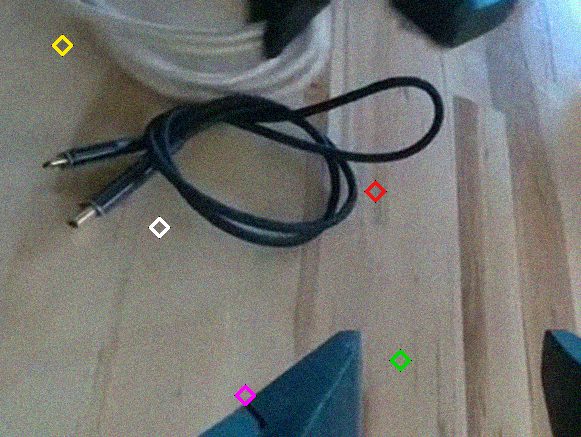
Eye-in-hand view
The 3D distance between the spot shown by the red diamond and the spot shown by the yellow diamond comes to 6.7 inches.
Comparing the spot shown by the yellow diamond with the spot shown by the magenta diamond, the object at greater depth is the spot shown by the yellow diamond.
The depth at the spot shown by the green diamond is 11.5 inches.
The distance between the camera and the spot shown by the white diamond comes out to 11.1 inches.
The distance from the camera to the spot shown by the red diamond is 13.0 inches.
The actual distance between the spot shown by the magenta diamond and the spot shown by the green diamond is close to 3.2 inches.
